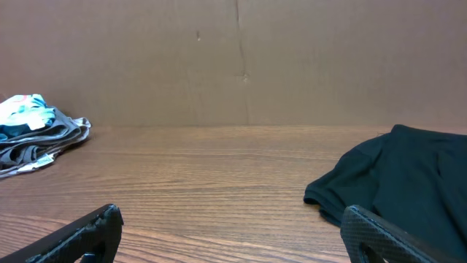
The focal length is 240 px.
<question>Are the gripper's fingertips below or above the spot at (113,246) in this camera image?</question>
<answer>above</answer>
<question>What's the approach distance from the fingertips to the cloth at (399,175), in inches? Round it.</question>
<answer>10</answer>
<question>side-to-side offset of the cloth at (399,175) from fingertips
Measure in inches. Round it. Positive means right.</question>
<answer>11</answer>
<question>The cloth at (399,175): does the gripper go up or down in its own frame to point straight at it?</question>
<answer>down</answer>
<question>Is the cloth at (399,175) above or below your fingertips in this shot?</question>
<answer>above</answer>
